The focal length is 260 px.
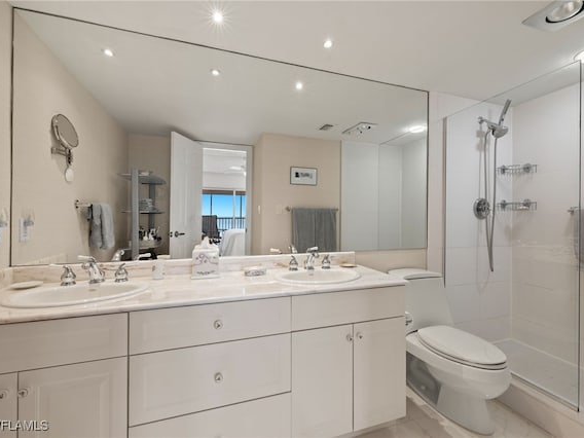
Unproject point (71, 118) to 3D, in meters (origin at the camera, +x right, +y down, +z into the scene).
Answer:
(-1.16, -0.53, 1.46)

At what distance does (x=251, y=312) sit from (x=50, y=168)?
1.28m

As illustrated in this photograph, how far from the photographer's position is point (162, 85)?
1.60 metres

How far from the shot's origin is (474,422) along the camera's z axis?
4.72 ft

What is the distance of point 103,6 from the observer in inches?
51.0

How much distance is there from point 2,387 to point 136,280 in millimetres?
593

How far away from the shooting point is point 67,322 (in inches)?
38.8

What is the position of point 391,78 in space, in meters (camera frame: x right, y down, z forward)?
(0.73, -1.02, 1.86)

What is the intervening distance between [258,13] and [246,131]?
0.63 metres

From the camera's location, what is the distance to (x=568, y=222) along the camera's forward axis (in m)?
1.84

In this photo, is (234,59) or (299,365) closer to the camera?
(299,365)

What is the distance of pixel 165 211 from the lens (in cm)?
160

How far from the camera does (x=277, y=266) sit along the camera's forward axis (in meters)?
1.75

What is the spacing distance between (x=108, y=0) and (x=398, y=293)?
2003 mm

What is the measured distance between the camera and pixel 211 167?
1680mm

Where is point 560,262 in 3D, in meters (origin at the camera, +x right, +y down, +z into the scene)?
(2.02, 0.33, 1.84)

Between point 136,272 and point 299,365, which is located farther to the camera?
point 136,272

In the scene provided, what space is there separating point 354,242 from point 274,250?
2.01 ft

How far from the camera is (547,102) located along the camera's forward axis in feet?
6.42

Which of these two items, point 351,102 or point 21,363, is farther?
point 351,102

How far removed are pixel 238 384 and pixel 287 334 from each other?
0.29 m
